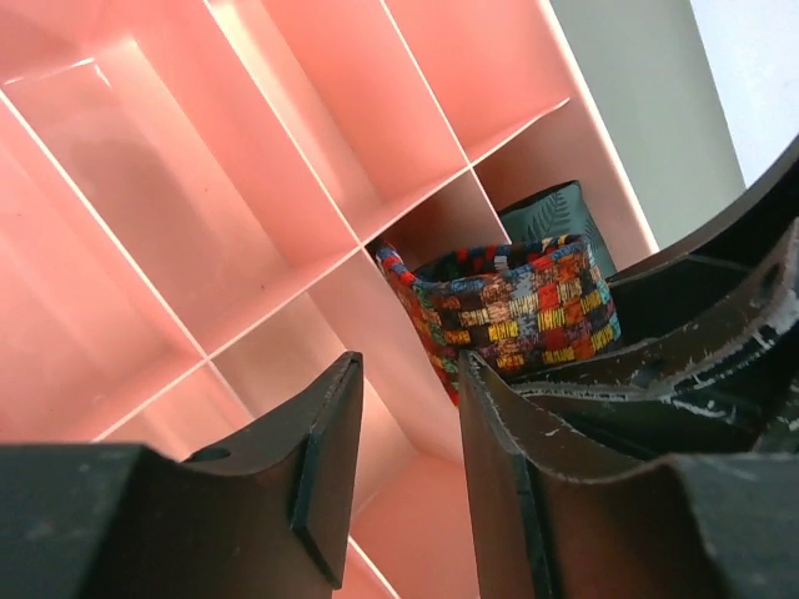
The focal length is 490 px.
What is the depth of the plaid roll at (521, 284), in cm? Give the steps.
Physical size ~ 5.6 cm
Endpoints: (413, 324), (594, 259)
Size in the image = sqrt((594 - 413)**2 + (324 - 259)**2) = 192 px
Depth = focal length * physical size / size in the image = 490 * 5.6 / 192 = 14.3 cm
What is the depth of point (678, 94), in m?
0.41
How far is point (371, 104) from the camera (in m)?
0.21
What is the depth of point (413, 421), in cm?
23.3
